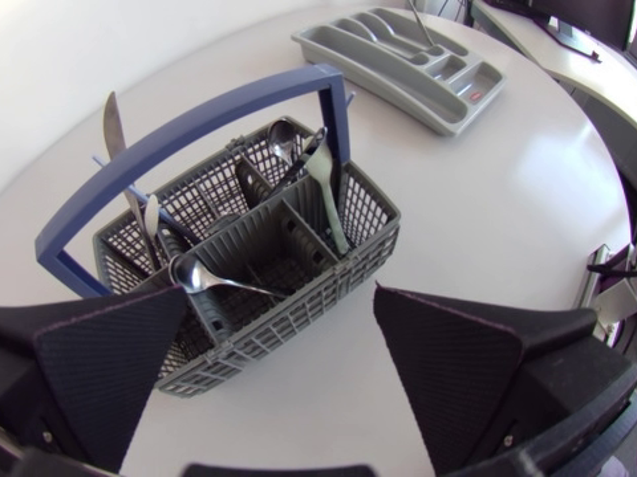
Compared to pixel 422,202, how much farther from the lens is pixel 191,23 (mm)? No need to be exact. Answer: Just about 149 millimeters.
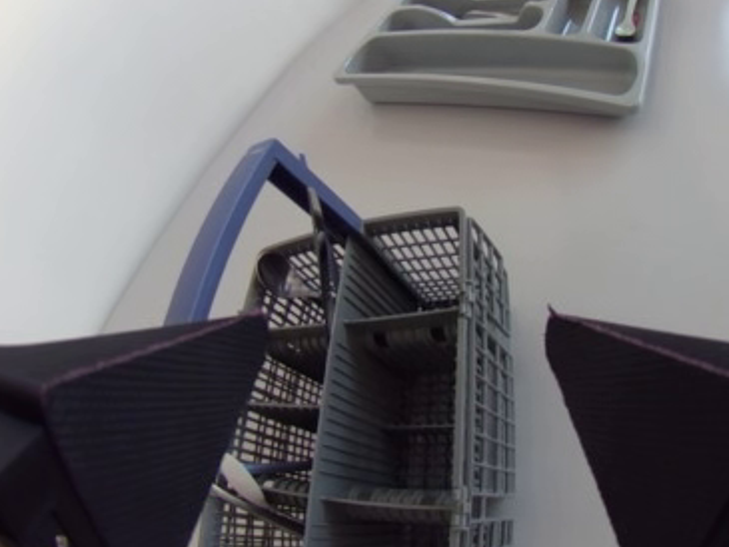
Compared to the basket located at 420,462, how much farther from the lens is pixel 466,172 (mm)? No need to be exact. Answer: Just about 130 millimeters.
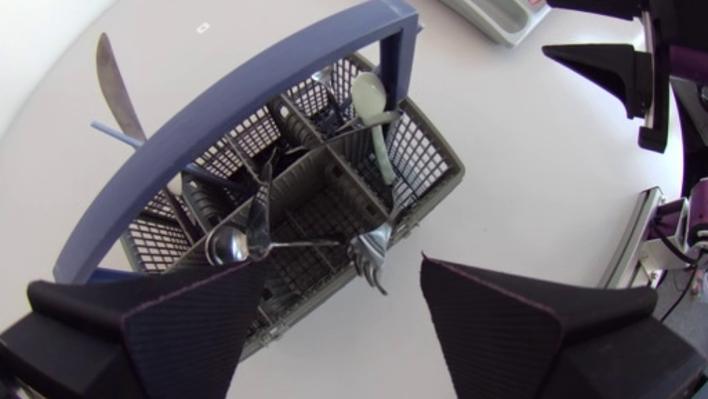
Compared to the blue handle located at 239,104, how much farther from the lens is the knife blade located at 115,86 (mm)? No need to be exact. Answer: Just about 47 millimeters.
